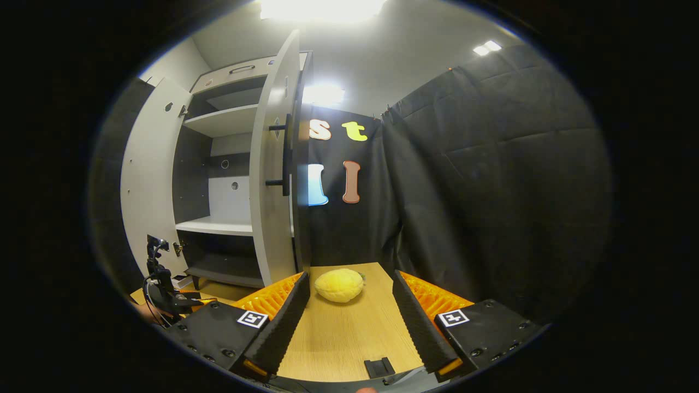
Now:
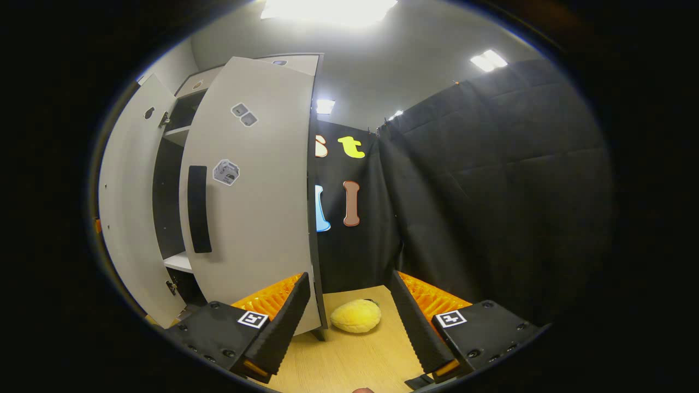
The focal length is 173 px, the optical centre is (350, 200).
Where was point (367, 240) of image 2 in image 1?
[367, 218]
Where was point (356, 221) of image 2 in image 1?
[356, 199]
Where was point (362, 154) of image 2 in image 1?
[365, 137]
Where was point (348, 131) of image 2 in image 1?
[353, 117]
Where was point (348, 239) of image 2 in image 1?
[347, 214]
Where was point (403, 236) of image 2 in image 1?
[401, 215]
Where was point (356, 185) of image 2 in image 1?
[356, 165]
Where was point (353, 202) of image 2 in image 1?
[353, 181]
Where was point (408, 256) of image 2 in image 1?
[405, 236]
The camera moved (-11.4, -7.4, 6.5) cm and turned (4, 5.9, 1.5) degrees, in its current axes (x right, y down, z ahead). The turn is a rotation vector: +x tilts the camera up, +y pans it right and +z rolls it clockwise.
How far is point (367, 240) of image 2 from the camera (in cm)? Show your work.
Match in image 1: (367, 218)
Lens distortion: too large to triangulate
Depth: about 107.9 cm
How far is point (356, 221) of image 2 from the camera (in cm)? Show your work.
Match in image 1: (356, 199)
Lens distortion: small
With the camera's turn undone = (356, 199) rotated by (-4, -5.9, -1.5) degrees = (338, 211)
Parallax in x = 338 - 356 = -18 px
Pixels from centre = 338 - 350 = -12 px
Depth = (focal length * move right - pixels from centre * move ahead) / parallax = (173 * (-11.4) - (-12) * 6.5) / (-18) = (-1972.2 - (-78)) / (-18) = -1894.2 / (-18) = 105.2 cm
